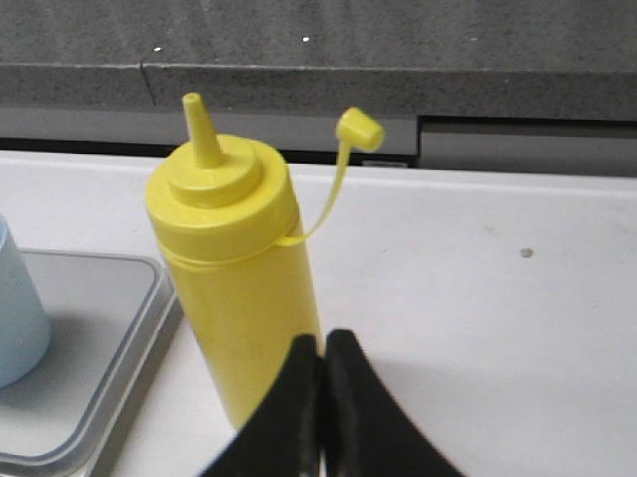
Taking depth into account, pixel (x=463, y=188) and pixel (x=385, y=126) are eighty-three millimetres apart.
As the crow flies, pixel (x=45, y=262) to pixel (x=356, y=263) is two hundred fifteen millimetres.
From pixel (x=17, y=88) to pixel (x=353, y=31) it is three hundred four millimetres.
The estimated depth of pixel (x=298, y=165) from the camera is five hundred thirty-three millimetres.
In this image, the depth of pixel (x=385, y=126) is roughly four hundred ninety-eight millimetres.
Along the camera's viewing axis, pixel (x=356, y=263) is four hundred thirty-four millimetres out.
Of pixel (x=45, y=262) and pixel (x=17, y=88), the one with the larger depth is pixel (x=17, y=88).
